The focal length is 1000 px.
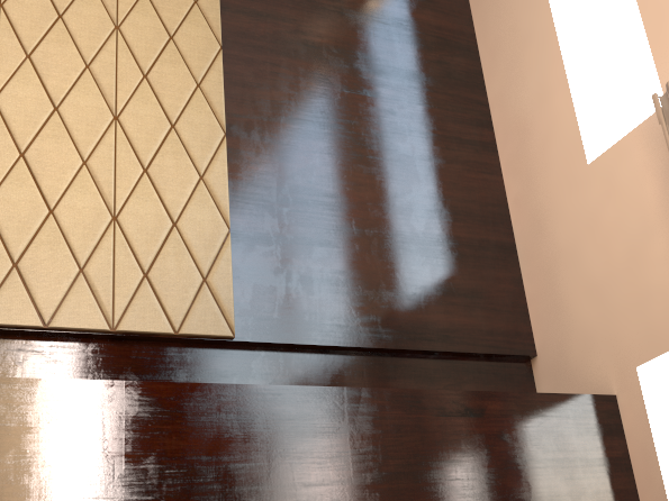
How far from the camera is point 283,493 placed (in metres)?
4.21

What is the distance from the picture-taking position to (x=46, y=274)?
4765 mm

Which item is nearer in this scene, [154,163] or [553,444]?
[553,444]

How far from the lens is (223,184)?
537 cm

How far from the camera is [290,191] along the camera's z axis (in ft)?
18.3

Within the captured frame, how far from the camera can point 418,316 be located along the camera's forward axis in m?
5.59

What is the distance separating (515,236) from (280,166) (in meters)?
1.56

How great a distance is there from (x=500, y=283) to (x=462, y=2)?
214 centimetres

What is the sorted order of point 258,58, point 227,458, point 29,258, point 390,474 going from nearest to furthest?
point 227,458, point 390,474, point 29,258, point 258,58

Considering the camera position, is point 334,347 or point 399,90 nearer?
point 334,347

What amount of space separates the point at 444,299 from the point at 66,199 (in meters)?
2.14

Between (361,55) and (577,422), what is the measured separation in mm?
2649

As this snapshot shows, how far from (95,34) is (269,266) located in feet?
5.18

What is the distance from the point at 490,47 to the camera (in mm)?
6572

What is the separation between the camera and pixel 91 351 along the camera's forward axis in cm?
481

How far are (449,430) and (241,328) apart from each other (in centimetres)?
118

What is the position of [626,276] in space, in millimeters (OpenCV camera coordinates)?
(1533, 141, 5162)

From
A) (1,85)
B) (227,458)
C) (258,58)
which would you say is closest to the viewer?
(227,458)

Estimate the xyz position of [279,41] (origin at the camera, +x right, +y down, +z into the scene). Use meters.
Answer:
(-0.33, -1.27, 6.00)

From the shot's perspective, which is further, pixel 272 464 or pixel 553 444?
pixel 553 444

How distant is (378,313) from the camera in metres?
5.48

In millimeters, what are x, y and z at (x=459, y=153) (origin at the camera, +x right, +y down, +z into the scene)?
(787, -613, 6233)

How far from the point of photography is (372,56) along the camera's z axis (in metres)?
6.27
